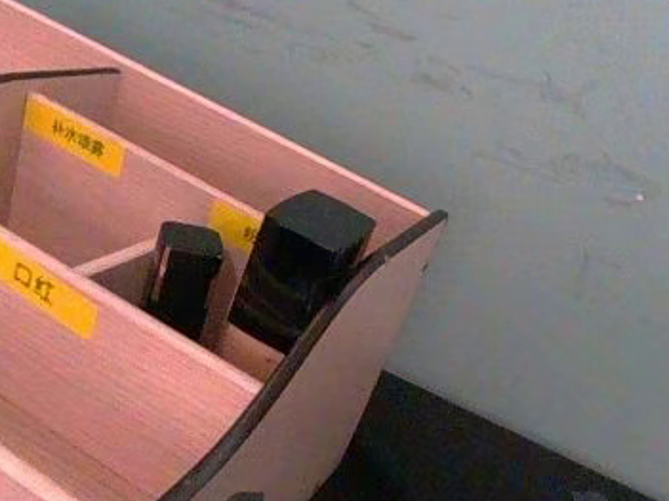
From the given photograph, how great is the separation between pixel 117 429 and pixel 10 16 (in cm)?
22.7

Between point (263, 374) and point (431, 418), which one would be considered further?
point (431, 418)

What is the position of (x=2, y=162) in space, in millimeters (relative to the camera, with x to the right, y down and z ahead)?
(-134, -35, 313)

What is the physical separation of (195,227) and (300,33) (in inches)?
7.32

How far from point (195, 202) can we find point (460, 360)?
0.22m

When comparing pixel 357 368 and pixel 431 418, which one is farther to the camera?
pixel 431 418

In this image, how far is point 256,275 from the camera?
235 millimetres

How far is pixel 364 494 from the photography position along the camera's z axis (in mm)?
344

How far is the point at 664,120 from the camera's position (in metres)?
0.36

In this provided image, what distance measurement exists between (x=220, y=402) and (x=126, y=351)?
0.04 m

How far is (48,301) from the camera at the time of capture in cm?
24.5

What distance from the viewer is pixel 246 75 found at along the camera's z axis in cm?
42.5

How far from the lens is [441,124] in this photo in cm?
39.7

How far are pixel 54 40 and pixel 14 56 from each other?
0.03m

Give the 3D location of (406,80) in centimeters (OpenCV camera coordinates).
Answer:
(3.8, -8.9, 39.6)

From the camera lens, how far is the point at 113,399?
0.24 m

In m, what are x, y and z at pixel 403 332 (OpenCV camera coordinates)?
(0.041, 0.049, 0.447)

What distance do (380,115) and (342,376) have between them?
182mm

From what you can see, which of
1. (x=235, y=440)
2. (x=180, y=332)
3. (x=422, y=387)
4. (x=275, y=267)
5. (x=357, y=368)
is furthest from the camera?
(x=422, y=387)

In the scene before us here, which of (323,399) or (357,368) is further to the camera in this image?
(357,368)

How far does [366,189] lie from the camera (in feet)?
1.02

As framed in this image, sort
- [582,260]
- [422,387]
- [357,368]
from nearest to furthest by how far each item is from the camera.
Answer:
[357,368]
[582,260]
[422,387]

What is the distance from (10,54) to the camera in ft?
1.24
